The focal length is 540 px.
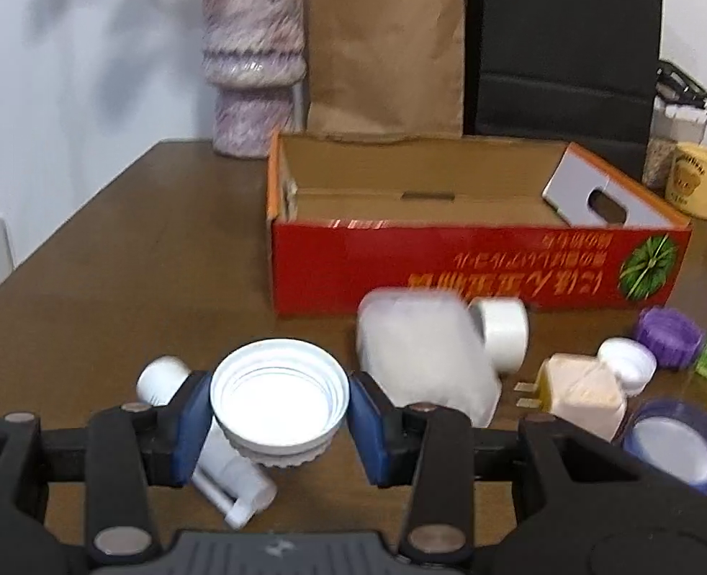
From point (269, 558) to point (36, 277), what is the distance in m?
0.407

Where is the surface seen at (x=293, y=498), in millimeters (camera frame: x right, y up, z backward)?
(-26, -98, -234)

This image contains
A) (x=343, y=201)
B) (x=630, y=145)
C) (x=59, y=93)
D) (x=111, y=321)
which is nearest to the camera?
(x=111, y=321)

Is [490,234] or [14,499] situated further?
[490,234]

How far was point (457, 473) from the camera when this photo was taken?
0.269 feet

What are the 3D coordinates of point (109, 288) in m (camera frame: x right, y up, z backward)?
(-0.184, -0.003, -0.378)

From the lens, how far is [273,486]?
219mm

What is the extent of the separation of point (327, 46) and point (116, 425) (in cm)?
66.5

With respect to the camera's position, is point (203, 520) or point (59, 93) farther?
point (59, 93)

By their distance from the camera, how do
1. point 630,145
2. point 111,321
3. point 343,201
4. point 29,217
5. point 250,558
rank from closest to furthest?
point 250,558 < point 111,321 < point 343,201 < point 630,145 < point 29,217

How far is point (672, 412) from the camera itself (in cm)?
28.2

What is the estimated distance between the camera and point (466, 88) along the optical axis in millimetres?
670

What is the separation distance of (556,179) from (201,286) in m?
0.408

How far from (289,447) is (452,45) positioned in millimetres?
635

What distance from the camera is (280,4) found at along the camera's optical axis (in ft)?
1.888

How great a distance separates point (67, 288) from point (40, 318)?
0.042 meters

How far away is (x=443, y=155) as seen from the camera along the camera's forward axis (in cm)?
55.3

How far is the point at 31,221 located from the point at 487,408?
0.888 metres

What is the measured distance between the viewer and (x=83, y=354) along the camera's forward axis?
1.010ft

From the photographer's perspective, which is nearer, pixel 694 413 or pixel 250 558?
pixel 250 558

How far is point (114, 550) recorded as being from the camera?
56mm

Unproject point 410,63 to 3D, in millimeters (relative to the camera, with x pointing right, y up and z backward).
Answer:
(78, 285, -648)

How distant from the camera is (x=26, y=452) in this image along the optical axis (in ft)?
0.246
